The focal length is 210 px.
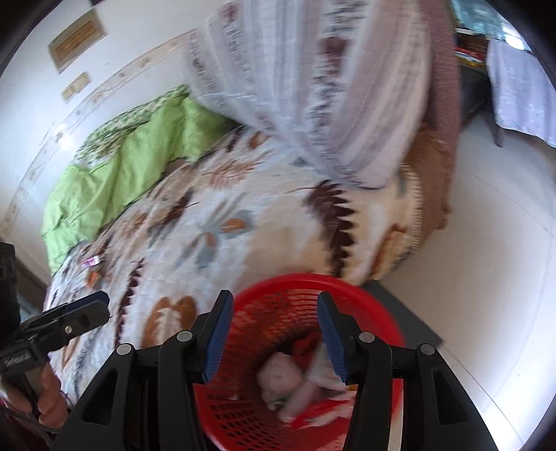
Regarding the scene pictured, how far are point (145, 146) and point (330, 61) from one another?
2.409 feet

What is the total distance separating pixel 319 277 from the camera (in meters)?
0.212

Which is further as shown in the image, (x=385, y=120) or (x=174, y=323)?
(x=174, y=323)

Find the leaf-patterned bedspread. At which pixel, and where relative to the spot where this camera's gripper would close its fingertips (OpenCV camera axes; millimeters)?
[215,228], offset (-98, -54, 216)

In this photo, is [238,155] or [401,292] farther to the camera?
[238,155]

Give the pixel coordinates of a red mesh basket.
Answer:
(375, 312)

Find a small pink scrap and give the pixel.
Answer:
(90, 260)

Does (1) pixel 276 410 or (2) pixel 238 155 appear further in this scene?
(2) pixel 238 155

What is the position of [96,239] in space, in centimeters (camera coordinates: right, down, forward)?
(-69.2, -0.1, 61.4)

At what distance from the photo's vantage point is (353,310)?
19.0 centimetres

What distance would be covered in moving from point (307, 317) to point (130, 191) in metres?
0.764

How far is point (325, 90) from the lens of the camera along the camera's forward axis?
6.62 inches

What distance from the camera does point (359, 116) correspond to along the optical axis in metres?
0.168

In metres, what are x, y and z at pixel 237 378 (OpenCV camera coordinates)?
(-0.045, 0.168, 0.215)

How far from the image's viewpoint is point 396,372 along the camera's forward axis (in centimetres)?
6.2

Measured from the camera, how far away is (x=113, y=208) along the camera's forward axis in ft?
2.147

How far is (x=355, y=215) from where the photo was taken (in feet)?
0.884

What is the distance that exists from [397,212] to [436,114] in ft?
0.913

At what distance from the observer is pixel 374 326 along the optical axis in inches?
6.54

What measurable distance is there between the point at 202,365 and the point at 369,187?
0.912ft
